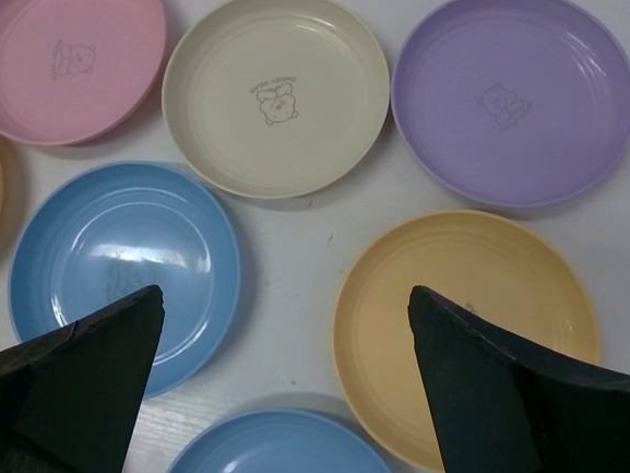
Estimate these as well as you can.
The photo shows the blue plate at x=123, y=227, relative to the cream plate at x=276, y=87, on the left.
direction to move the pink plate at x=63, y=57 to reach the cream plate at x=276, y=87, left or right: right
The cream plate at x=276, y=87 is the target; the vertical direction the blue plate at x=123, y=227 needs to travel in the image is up.
